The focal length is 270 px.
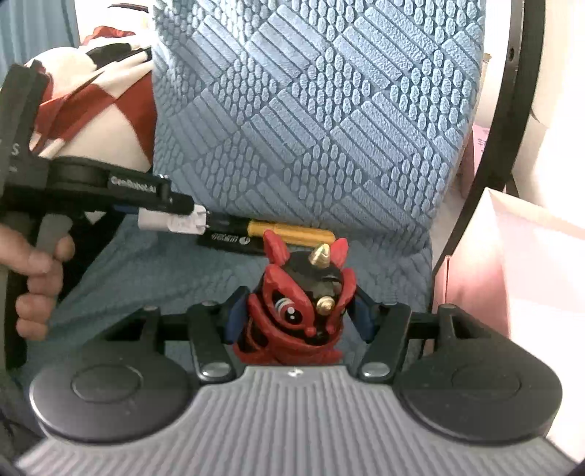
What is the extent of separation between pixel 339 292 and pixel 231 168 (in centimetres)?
24.1

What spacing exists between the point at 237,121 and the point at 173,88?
98mm

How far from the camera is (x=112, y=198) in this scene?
137 millimetres

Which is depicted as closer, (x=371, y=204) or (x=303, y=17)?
(x=303, y=17)

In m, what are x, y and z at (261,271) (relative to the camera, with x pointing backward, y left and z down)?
(-0.276, 0.037, 0.049)

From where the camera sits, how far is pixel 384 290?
25.2 cm

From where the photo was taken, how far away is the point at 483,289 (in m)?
0.14

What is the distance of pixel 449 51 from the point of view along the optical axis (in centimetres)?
15.2

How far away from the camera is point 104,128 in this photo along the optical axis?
26.0 cm

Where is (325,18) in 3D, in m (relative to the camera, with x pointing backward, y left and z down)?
(-0.181, -0.025, -0.175)

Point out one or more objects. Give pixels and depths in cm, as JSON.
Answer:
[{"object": "red figurine", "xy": [298, 311], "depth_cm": 10.6}, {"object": "yellow pen", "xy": [291, 231], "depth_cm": 29.6}, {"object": "seat", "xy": [176, 271], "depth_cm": 27.3}]

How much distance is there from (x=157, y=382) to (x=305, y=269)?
0.264 ft

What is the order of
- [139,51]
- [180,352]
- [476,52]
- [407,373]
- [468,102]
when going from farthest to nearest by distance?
1. [139,51]
2. [180,352]
3. [468,102]
4. [476,52]
5. [407,373]

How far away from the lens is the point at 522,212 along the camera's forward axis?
0.559 feet

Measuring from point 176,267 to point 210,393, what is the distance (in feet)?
0.84

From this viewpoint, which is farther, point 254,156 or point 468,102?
point 254,156

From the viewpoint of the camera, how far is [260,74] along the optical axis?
0.774 ft

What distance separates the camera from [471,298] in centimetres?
15.5
